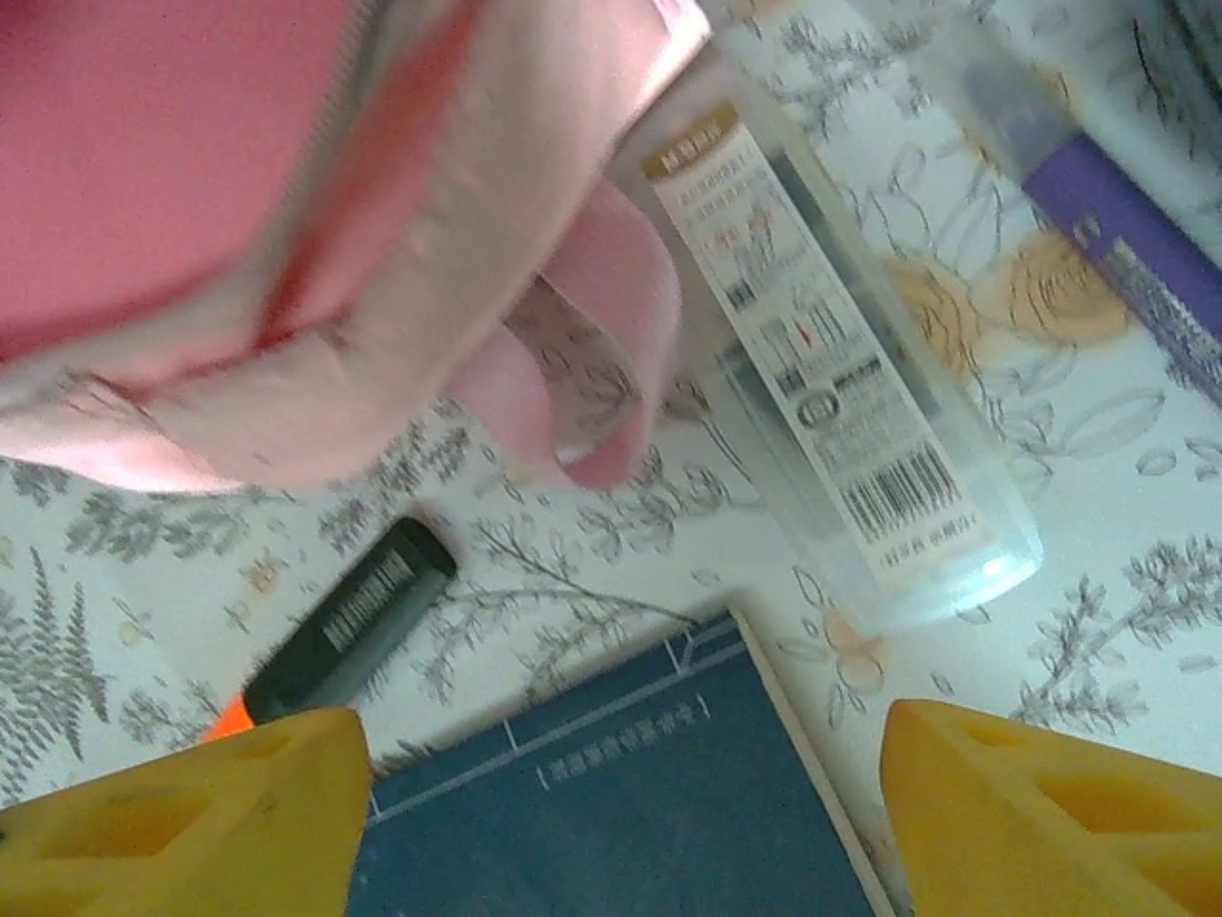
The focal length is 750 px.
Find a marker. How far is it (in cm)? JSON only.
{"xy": [344, 631], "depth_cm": 20.4}
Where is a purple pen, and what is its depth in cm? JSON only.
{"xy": [1127, 230], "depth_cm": 14.1}
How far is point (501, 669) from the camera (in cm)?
20.1
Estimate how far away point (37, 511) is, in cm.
27.2
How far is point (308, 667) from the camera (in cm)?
20.7
